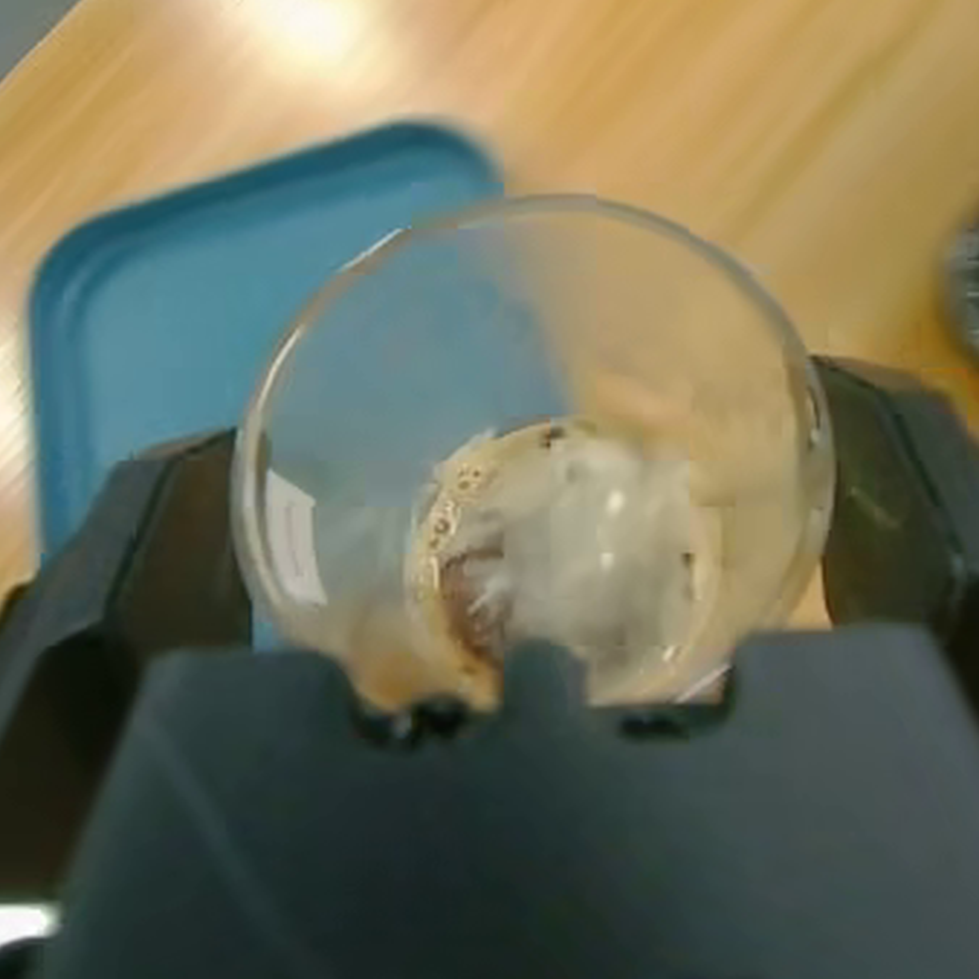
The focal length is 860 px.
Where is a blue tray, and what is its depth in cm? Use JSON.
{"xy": [160, 305], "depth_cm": 29.1}
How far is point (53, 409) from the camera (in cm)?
28.2
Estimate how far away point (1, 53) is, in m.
1.384
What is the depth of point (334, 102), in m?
0.301
